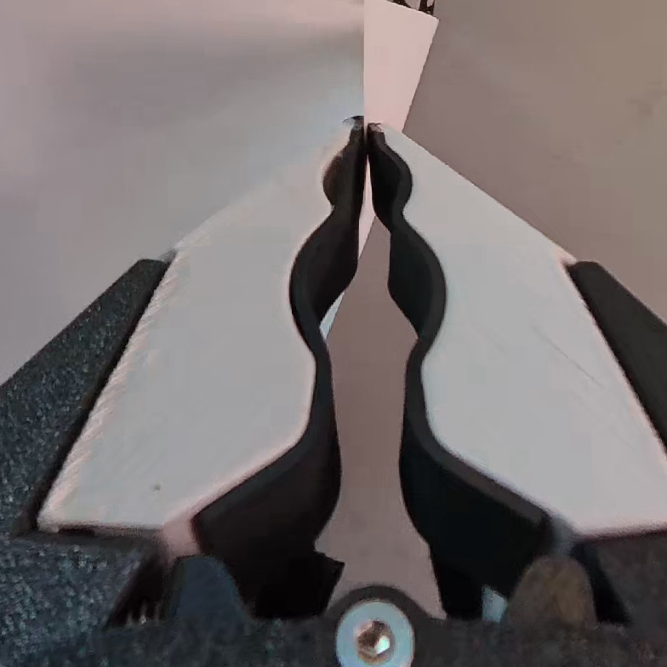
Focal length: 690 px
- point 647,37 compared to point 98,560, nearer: Point 98,560
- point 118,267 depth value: 18.0 cm
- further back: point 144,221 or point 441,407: Point 144,221
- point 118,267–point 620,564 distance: 14.6 cm
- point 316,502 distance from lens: 7.8 cm
